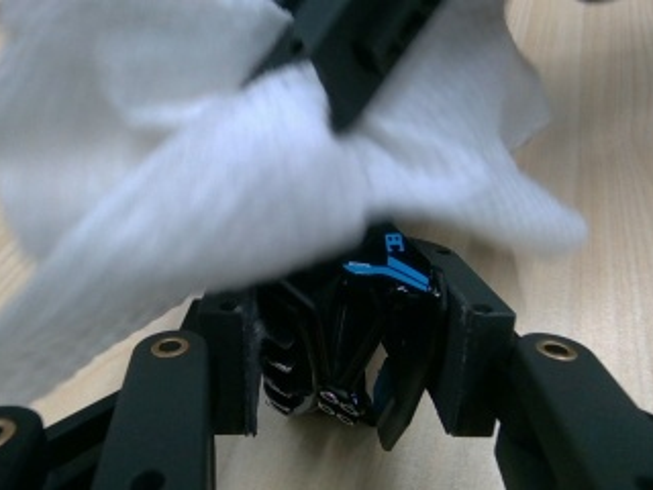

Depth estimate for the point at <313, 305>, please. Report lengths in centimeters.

approx. 8.1 centimetres

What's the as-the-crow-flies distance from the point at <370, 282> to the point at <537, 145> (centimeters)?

approx. 14.9 centimetres

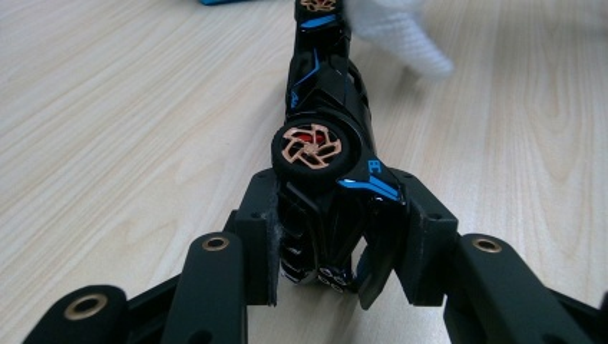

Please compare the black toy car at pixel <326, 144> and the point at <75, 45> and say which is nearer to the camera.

the black toy car at pixel <326, 144>

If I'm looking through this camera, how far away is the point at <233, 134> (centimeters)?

approx. 18.4 centimetres

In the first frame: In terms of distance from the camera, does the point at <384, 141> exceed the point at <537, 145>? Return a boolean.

false

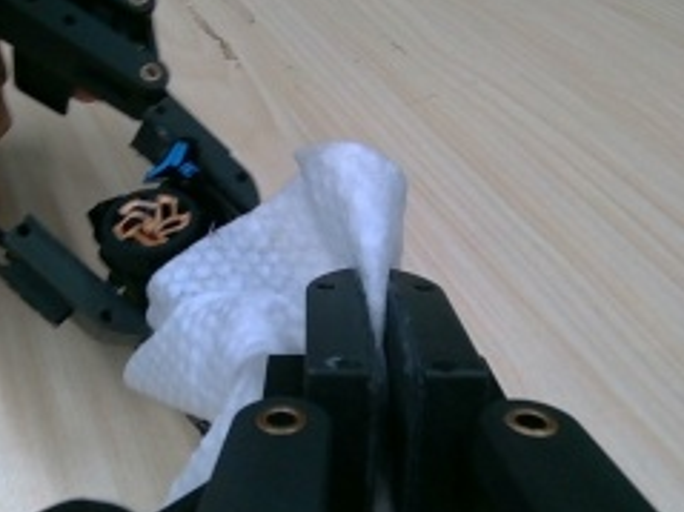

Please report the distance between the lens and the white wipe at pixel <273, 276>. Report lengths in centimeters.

approx. 10.5 centimetres

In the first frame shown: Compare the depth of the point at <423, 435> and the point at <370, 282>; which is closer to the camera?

the point at <370, 282>

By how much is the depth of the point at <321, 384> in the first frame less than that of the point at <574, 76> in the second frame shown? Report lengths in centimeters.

12.3 centimetres

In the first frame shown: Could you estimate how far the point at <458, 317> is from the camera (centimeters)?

approx. 7.3 centimetres

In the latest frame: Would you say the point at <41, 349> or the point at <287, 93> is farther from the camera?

the point at <287, 93>

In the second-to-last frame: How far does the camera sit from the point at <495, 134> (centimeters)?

approx. 17.9 centimetres

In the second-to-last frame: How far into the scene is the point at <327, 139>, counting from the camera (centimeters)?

approx. 8.5 centimetres

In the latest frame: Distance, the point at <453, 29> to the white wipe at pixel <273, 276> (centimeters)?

approx. 27.3 centimetres

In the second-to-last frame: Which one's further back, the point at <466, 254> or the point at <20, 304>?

the point at <20, 304>

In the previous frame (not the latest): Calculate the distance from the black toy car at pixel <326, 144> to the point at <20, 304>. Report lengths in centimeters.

approx. 14.4 centimetres

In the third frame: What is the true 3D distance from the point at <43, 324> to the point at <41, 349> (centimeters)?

approx. 1.0 centimetres

